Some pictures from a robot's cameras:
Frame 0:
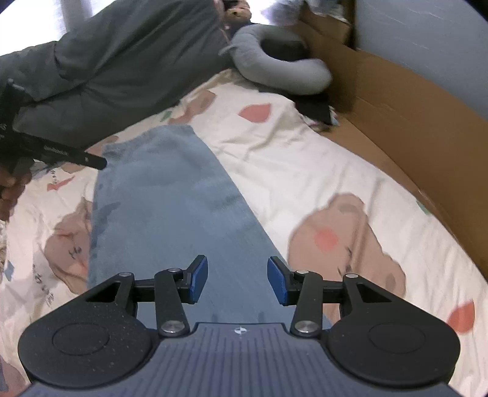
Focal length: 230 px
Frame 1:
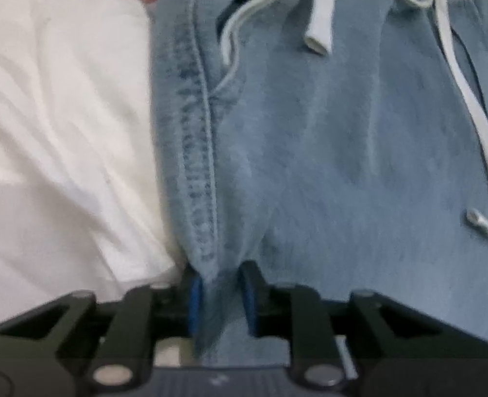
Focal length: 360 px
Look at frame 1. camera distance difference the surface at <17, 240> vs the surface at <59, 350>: 0.049 m
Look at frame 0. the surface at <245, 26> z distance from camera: 0.525 m
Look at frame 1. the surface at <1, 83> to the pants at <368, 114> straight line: 0.171 m
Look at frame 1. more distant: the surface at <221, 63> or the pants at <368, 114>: the pants at <368, 114>
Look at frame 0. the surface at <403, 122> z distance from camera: 0.373 m
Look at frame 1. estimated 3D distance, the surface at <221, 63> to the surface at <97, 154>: 0.062 m
